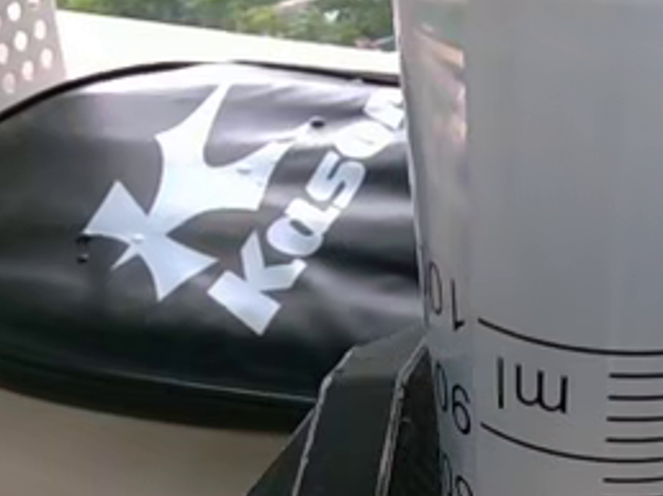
* **depth of the surface at x=553, y=263:** 7.4 cm
* **depth of the surface at x=630, y=389:** 7.6 cm
* **depth of the surface at x=70, y=430:** 32.2 cm
* **depth of the surface at x=471, y=145:** 7.5 cm
* **depth of the surface at x=14, y=145:** 42.0 cm
* **depth of the surface at x=29, y=273:** 34.9 cm
* **camera depth of the surface at x=50, y=152:** 40.8 cm
